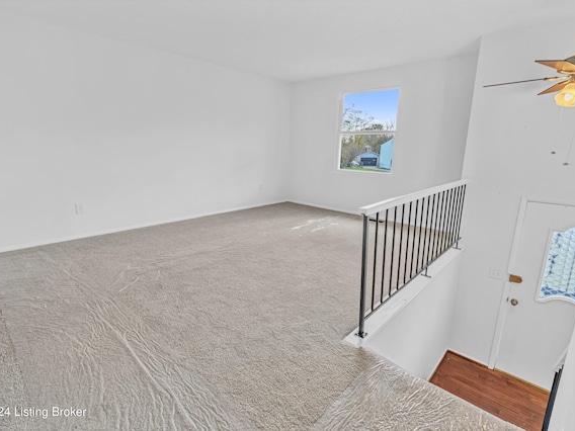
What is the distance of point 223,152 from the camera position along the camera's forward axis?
5010 mm

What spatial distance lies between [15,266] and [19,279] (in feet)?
1.25

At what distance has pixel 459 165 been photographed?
13.2 feet

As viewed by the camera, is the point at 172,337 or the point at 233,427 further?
the point at 172,337

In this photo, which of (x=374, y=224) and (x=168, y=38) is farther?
(x=374, y=224)

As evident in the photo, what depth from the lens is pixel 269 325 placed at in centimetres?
204

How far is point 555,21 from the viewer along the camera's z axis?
9.13 feet

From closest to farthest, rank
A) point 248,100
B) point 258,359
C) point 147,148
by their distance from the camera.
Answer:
point 258,359 < point 147,148 < point 248,100

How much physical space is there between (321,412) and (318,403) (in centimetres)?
5

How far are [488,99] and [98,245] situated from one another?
4.78 m

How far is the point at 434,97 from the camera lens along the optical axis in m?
4.15

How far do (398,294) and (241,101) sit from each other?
412 cm

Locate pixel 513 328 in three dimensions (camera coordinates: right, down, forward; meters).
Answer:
(2.72, 1.36, 3.46)

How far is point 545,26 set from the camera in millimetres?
2853

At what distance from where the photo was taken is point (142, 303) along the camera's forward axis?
232cm

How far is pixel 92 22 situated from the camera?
10.5 ft

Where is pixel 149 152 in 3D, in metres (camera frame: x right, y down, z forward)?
(-1.91, -0.88, 4.17)

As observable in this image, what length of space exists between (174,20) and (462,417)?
394 centimetres

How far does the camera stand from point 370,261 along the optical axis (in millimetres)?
3121

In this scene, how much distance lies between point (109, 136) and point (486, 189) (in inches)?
183

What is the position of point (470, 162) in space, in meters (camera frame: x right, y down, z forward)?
(2.21, -0.64, 3.50)

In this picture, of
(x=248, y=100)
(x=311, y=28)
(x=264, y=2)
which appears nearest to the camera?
(x=264, y=2)

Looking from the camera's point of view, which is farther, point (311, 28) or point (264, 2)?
point (311, 28)
